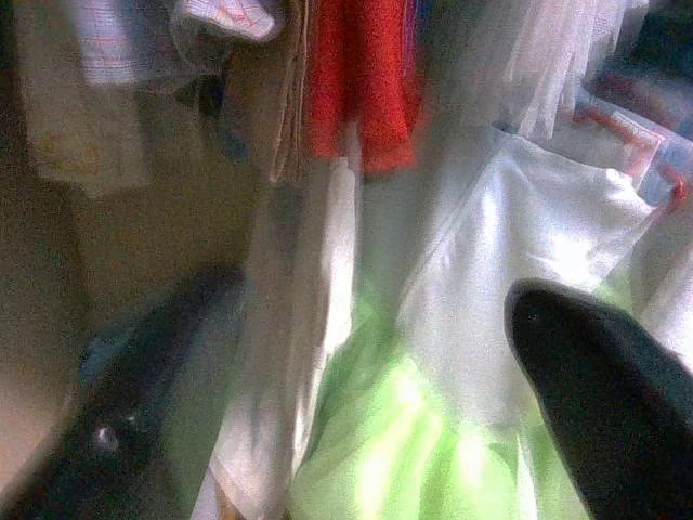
Could you estimate how far the spot at pixel (528, 187) is from the camera (inches)? Digits only. 13.3
Let me know the depth of the spot at pixel (412, 458). I need it in inches. Digits only. 13.2
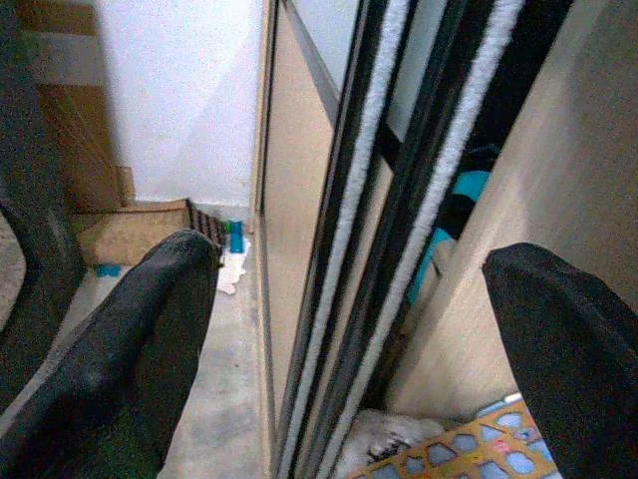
Could you estimate how far the spot at pixel (117, 321) is from the camera (inches)? Digits only. 2.4
Let me know the depth of the spot at pixel (553, 236). I need it in inches. Digits only. 15.3
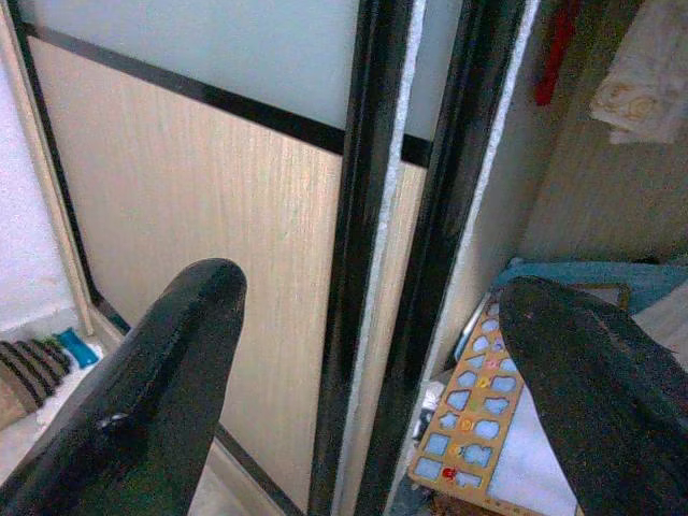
Could you estimate how far the spot at pixel (644, 353) is from the camera (inches)? Digits only. 2.6
Let me know the depth of the spot at pixel (175, 83). I need it in inches. Digits only. 18.9
